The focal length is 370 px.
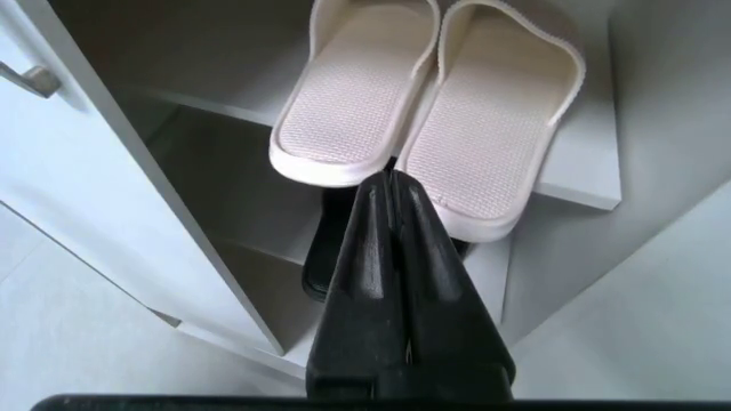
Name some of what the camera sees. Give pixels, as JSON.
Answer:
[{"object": "white slippers", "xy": [434, 109]}, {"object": "black slippers", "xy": [326, 264]}]

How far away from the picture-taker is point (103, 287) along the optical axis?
0.773m

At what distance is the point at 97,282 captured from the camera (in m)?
0.781
